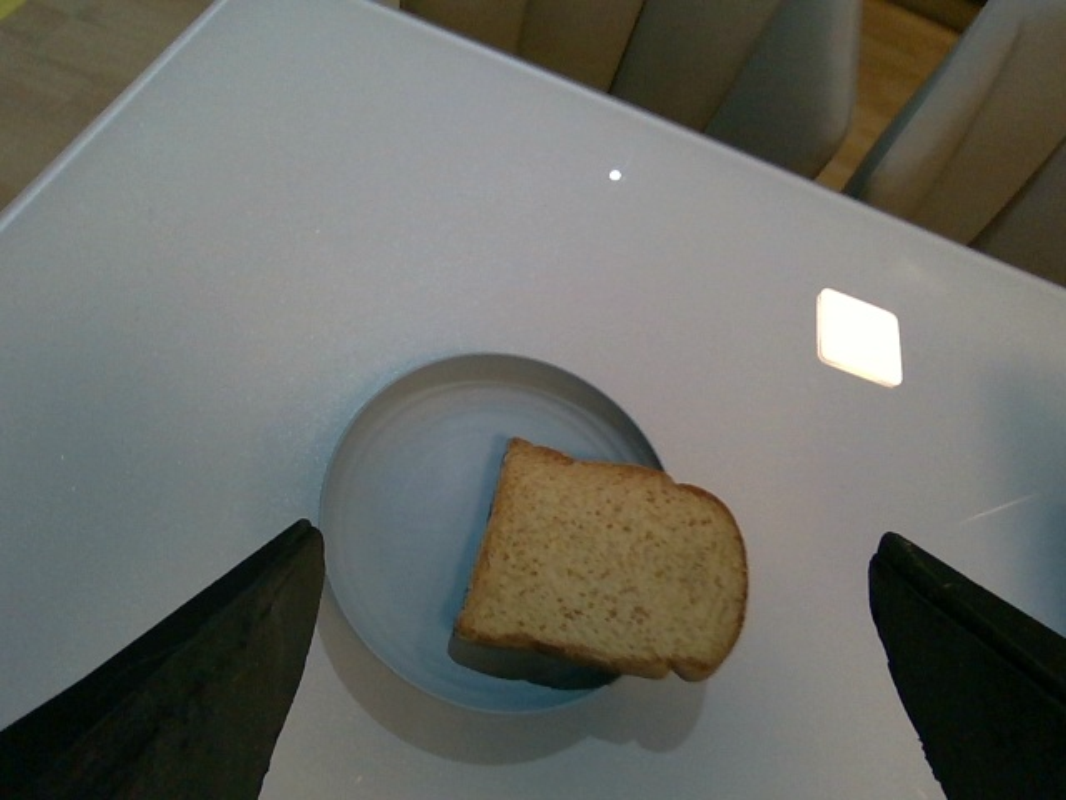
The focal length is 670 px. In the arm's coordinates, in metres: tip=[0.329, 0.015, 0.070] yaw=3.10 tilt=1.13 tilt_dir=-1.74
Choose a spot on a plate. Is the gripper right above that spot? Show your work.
Plate: at (412, 474)
Going straight down, the gripper lands at: (389, 744)
Offset right in the image ≈ -0.006 m (measured parallel to the ground, though from here the point appears right of the landing spot)
Offset up in the image ≈ 0.135 m
Image right, in the arm's axes = (cos(yaw), sin(yaw)) = (cos(3.10), sin(3.10)) = (-0.999, 0.042)
Image up, in the arm's axes = (-sin(yaw), cos(yaw)) = (-0.042, -0.999)
Move = offset right * image right + offset up * image up = -0.006 * (-0.999, 0.042) + 0.135 * (-0.042, -0.999) = (0.000, -0.135) m
Target = tip + move = (0.329, 0.015) + (0.000, -0.135) = (0.329, -0.120) m
Distance to move = sqrt(0.000^2 + (-0.135)^2) = 0.135 m
Lined up (within 0.02 m)? 0.135 >= 0.02, so no
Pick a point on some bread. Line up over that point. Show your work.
Bread: at (612, 565)
Going straight down, the gripper lands at: (389, 744)
Offset right in the image ≈ 0.099 m
Offset up in the image ≈ 0.083 m
Image right, in the arm's axes = (cos(yaw), sin(yaw)) = (cos(3.10), sin(3.10)) = (-0.999, 0.042)
Image up, in the arm's axes = (-sin(yaw), cos(yaw)) = (-0.042, -0.999)
Move = offset right * image right + offset up * image up = 0.099 * (-0.999, 0.042) + 0.083 * (-0.042, -0.999) = (-0.102, -0.079) m
Target = tip + move = (0.329, 0.015) + (-0.102, -0.079) = (0.227, -0.064) m
Distance to move = sqrt((-0.102)^2 + (-0.079)^2) = 0.129 m
Lined up already (within 0.02 m)? 0.129 >= 0.02, so no
